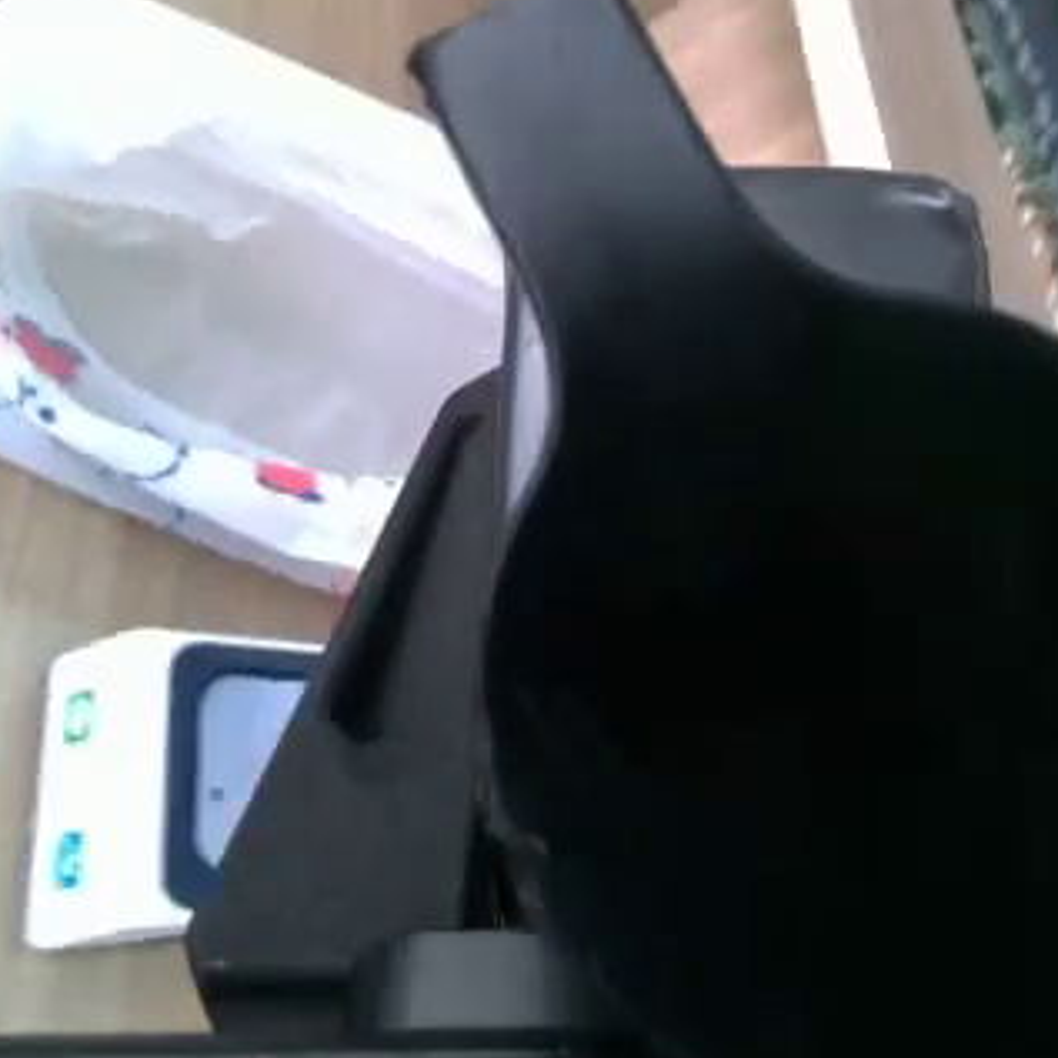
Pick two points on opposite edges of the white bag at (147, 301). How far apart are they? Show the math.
True size ~ 17.8 cm
Endpoints: (67, 484), (259, 46)
Apparent size = sqrt((259 - 67)**2 + (484 - 46)**2) = 478 px
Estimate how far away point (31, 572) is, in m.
0.383
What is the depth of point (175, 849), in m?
0.330
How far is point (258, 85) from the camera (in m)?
0.413
